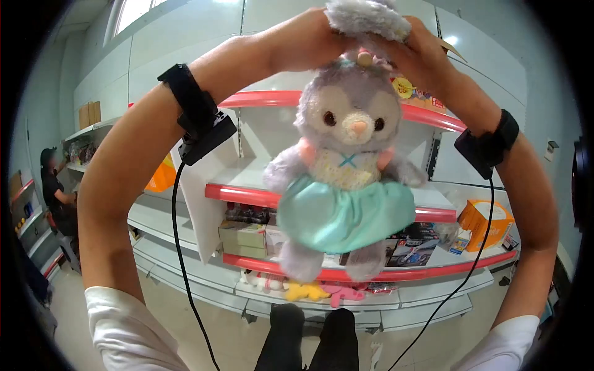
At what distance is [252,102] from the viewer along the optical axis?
0.746 meters

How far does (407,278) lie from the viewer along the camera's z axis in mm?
643

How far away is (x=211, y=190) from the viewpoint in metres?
0.578

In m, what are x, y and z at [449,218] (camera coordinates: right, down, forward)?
(0.536, 0.117, 0.502)

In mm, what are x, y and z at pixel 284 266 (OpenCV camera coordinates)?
(-19, 120, 263)

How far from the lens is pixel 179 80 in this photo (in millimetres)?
112

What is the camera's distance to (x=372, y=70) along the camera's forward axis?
19.0 cm

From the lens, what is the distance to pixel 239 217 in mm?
721

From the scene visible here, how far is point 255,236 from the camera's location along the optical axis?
648 millimetres

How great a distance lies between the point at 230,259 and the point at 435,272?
0.923 meters

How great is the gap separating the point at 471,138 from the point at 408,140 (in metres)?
0.637

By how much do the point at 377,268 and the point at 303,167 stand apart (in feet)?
0.647

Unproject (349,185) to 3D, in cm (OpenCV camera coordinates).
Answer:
(6.8, 0.0, 24.2)

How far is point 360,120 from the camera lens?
18.2 cm

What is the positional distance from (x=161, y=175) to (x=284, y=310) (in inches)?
26.05

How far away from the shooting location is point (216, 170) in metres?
0.653
